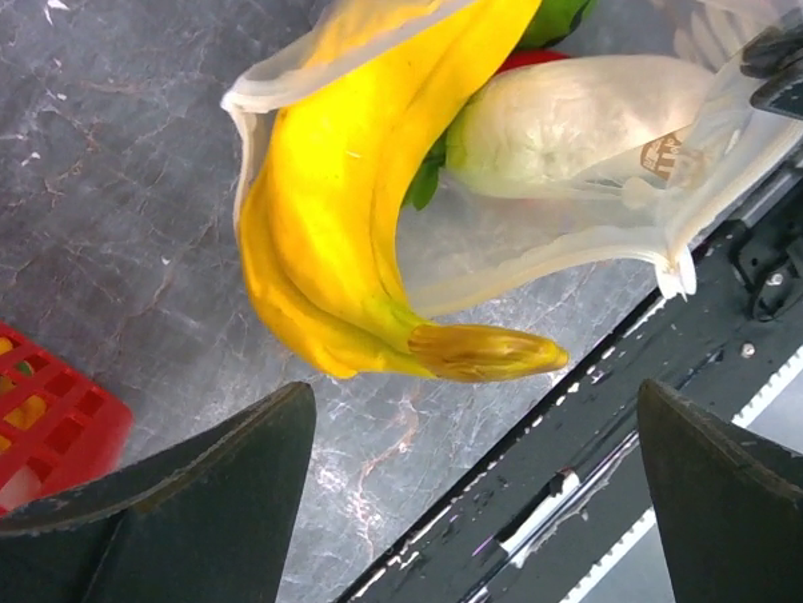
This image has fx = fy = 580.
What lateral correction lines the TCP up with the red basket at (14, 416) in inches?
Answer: 6.5 to the left
